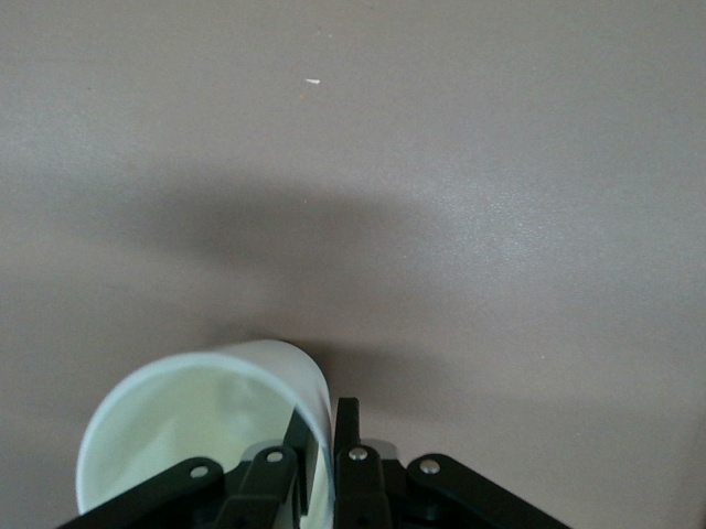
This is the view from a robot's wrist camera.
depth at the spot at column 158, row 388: 16.8 centimetres
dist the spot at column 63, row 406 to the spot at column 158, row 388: 8.3 centimetres
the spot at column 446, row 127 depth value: 18.9 centimetres
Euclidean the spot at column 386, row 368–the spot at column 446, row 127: 11.3 centimetres
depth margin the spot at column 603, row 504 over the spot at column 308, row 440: 7.0 centimetres
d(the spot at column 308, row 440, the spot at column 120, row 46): 19.0 centimetres
